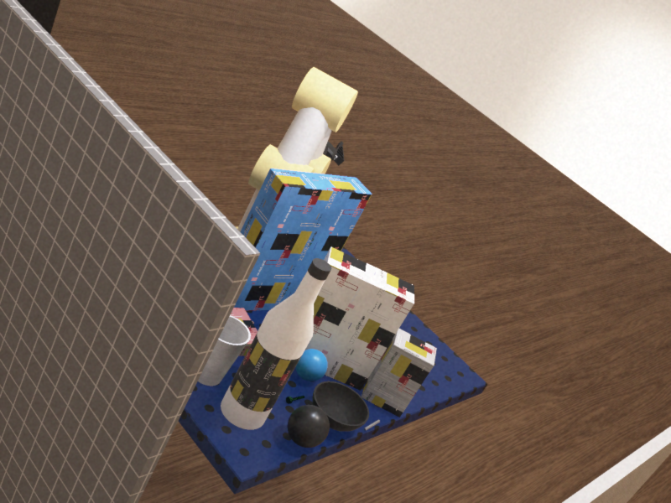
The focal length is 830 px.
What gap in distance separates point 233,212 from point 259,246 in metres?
1.849

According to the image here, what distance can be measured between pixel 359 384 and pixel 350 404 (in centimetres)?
7.6

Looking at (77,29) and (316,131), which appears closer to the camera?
(316,131)

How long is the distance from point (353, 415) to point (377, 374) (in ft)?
0.293

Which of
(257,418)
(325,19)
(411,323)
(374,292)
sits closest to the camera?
(257,418)

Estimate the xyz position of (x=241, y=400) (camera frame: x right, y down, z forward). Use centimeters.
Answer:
(-14.3, 22.8, 127.3)

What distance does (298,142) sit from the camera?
159.7 centimetres

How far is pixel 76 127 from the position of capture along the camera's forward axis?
3.252ft

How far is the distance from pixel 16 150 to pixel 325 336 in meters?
0.621

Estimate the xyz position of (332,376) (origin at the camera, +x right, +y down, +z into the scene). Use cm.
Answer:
(-0.5, 22.7, 150.6)

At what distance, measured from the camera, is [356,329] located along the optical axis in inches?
57.26

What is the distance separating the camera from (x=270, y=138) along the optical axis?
406.8 cm

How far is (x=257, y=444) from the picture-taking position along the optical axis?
4.201 feet

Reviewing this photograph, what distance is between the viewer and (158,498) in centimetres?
196.9

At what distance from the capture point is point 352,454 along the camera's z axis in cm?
240.9

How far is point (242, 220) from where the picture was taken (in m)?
1.670

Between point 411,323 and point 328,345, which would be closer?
point 328,345
